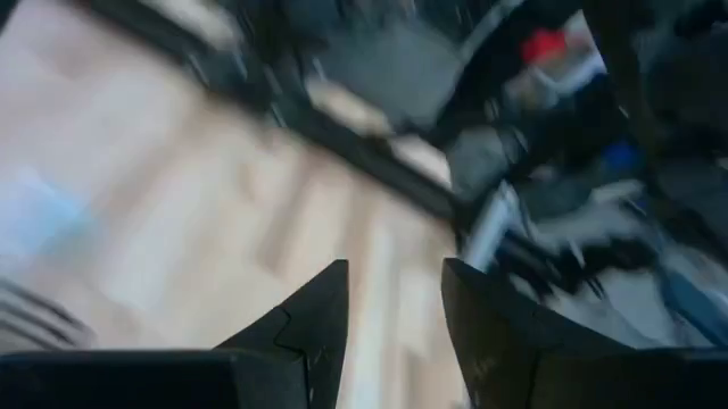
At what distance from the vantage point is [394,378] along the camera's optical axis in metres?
0.35

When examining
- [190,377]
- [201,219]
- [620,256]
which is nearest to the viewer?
[190,377]

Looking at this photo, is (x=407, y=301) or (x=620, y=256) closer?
(x=407, y=301)

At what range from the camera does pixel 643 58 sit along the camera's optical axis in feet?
0.56

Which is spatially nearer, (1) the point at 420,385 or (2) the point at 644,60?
(2) the point at 644,60

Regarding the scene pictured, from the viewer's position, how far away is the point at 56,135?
31.7 centimetres

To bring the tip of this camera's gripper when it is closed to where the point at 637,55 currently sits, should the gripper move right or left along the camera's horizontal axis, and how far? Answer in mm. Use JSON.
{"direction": "right", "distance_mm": 119}

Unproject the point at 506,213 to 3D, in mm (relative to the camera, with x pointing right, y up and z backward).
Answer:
(195, -7, -512)

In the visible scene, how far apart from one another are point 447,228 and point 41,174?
477mm

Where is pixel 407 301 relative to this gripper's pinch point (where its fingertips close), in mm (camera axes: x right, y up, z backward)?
(38, -89, -315)

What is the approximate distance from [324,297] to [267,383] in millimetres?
38

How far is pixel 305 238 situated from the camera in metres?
0.40

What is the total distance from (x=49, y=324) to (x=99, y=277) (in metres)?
0.04

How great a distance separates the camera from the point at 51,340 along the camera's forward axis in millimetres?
231

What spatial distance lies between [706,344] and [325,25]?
261.5 centimetres

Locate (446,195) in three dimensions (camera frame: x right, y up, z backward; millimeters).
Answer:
(129, 19, -593)

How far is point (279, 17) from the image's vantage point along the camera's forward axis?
1.365 ft

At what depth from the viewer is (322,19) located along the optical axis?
1.349ft

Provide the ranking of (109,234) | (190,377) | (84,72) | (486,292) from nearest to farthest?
(190,377)
(486,292)
(109,234)
(84,72)

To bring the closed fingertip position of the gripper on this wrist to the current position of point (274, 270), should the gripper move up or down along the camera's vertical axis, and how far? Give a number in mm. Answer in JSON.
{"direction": "down", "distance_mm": 41}

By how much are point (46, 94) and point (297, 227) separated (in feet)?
0.86

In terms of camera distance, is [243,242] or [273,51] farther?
[273,51]

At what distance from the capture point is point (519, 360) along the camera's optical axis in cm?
6.4

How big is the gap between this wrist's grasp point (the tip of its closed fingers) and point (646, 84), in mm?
157

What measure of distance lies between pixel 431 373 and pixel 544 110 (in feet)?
1.08

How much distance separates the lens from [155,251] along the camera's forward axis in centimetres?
30.1

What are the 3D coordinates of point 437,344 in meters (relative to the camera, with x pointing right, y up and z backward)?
(0.079, -0.152, -0.408)
